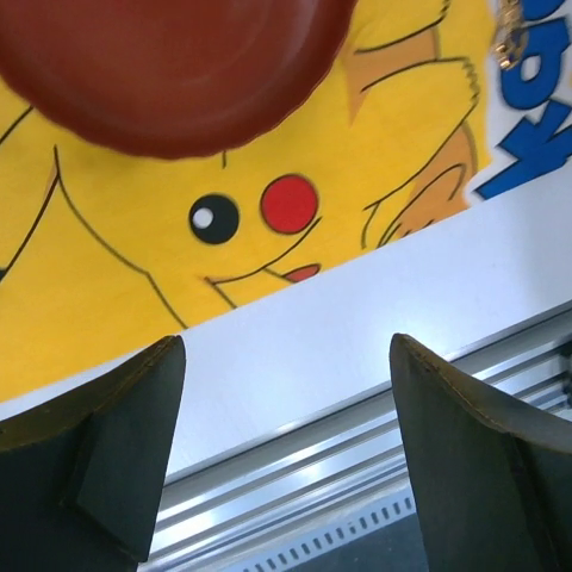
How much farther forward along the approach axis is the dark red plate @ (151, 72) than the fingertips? 13.8 cm
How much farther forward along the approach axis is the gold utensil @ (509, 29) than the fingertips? 18.8 cm
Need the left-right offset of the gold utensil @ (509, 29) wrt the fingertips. Right: 12.1 cm
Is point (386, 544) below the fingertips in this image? Yes
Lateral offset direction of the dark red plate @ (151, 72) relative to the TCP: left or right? Left
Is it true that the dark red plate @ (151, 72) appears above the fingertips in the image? Yes
